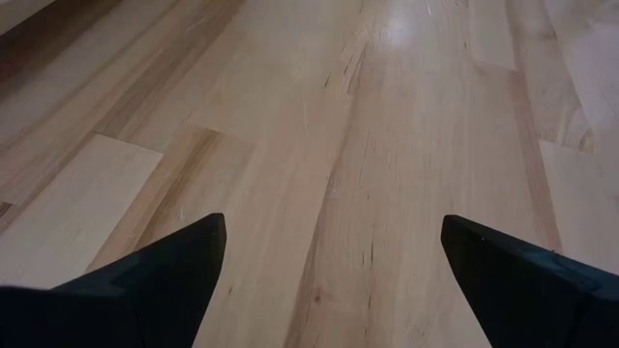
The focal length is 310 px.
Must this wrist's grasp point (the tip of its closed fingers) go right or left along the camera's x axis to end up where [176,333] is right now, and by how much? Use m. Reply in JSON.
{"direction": "left", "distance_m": 0.042}

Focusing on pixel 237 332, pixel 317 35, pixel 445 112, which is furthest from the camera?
pixel 317 35

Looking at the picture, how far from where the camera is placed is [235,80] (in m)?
0.219

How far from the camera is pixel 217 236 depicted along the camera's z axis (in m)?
0.097

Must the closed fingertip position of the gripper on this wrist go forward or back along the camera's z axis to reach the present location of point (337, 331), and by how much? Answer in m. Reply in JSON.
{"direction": "forward", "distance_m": 0.031}

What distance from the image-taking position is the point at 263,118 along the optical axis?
0.204 meters

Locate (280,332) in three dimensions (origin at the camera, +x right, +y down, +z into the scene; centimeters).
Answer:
(-1.4, 6.8, 13.7)

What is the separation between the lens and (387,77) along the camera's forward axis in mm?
244

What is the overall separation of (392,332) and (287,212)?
0.077 m

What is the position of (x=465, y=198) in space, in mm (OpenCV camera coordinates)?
(94, 13, 191)

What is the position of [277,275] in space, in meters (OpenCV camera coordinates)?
(-0.017, 0.047, 0.150)

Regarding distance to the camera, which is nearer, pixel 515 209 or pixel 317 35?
pixel 515 209

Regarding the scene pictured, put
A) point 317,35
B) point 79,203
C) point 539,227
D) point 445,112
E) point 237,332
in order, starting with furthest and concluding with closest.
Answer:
point 317,35, point 445,112, point 539,227, point 79,203, point 237,332

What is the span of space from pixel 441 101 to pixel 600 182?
0.120m

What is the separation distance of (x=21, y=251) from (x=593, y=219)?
1.028 ft

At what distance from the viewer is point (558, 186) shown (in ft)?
0.680

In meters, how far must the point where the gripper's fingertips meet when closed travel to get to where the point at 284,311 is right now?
0.058

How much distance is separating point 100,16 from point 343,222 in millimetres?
241

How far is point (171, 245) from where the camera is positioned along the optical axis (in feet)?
0.254

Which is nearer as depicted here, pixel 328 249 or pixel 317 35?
pixel 328 249

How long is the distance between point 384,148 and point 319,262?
0.291 feet

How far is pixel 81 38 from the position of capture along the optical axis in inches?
8.69

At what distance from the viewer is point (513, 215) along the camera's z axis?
189mm

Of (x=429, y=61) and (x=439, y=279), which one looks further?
(x=429, y=61)

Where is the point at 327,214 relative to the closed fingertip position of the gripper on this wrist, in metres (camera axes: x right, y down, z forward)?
(-0.002, 0.001, 0.063)

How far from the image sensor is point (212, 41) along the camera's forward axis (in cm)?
23.9

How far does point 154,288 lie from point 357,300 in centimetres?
10.7
